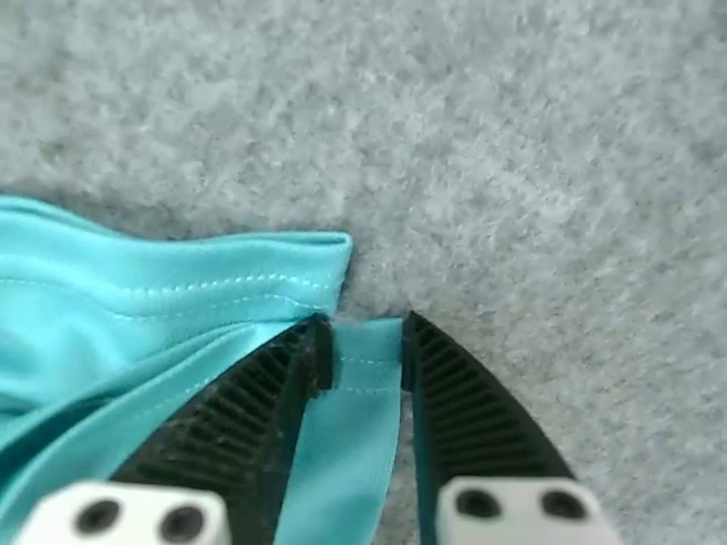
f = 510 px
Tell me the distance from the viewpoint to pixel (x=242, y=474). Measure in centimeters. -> 8.4
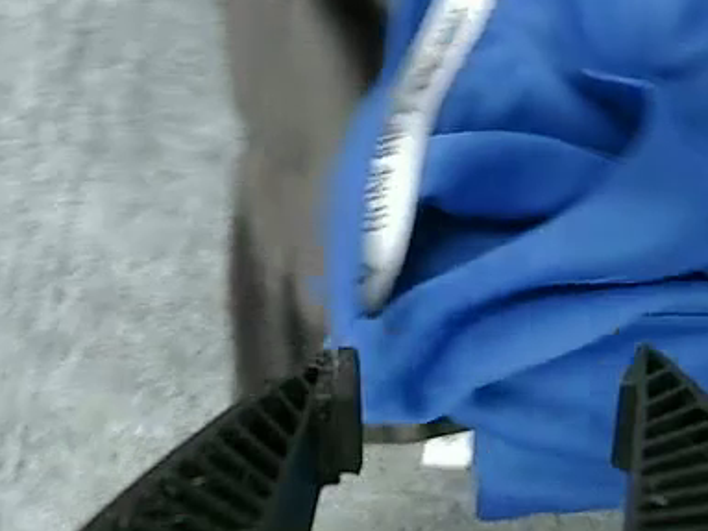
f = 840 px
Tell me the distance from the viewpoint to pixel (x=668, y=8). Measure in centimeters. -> 18.2
